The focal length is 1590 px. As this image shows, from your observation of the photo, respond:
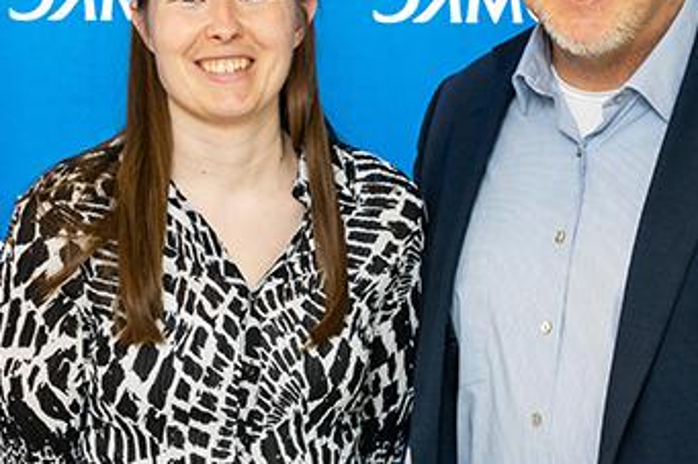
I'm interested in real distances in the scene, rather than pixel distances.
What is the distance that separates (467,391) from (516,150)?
0.35 m

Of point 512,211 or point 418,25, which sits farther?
point 418,25

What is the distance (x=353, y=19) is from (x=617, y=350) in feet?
4.19

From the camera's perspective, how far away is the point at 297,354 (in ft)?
6.64

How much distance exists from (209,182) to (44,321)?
0.29m

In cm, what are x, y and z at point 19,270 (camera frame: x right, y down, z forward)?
(-43, 5, 207)

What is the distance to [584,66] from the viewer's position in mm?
2162

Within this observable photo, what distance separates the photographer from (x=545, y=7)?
2.15 meters

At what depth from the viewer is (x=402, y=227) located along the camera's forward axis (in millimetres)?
2188

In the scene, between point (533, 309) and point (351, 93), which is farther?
point (351, 93)

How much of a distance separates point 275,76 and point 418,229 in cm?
31

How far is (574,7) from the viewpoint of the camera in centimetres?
213

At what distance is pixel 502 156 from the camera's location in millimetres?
2262

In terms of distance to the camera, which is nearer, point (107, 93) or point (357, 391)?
point (357, 391)

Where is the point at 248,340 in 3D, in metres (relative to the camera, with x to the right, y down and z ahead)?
(-0.13, 0.14, 2.00)

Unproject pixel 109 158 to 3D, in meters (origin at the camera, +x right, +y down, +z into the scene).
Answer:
(-0.32, -0.10, 2.13)

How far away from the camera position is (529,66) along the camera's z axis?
7.39 feet

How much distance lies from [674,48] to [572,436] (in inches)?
20.9

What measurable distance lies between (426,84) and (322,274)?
1.11m

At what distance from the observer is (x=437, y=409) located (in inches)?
85.4

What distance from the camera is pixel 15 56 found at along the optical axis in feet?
10.1
